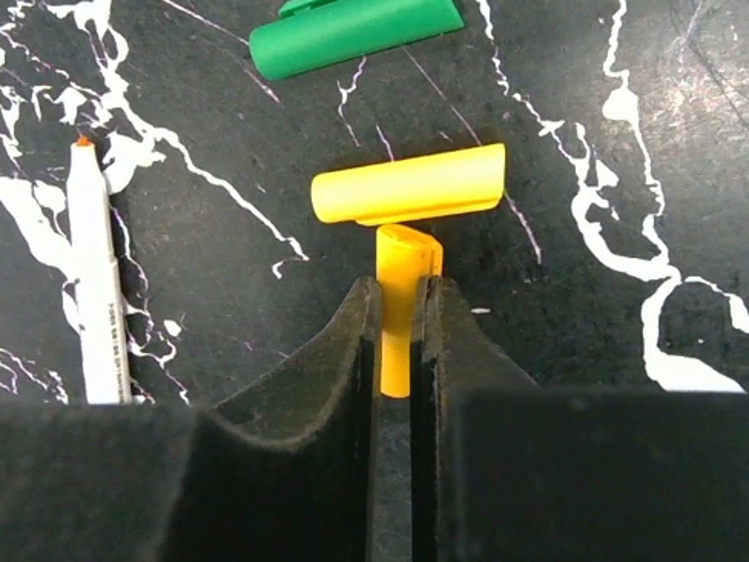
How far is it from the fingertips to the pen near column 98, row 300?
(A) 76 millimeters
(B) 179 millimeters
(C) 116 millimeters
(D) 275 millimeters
(A)

